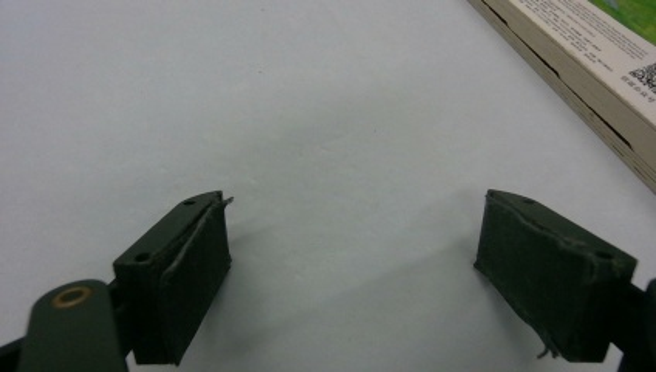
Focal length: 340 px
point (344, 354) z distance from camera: 0.092 meters
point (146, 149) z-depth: 0.122 meters
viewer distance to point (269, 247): 0.106 meters
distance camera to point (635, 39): 0.128 meters
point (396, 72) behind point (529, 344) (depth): 0.047 meters
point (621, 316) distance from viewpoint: 0.058 meters
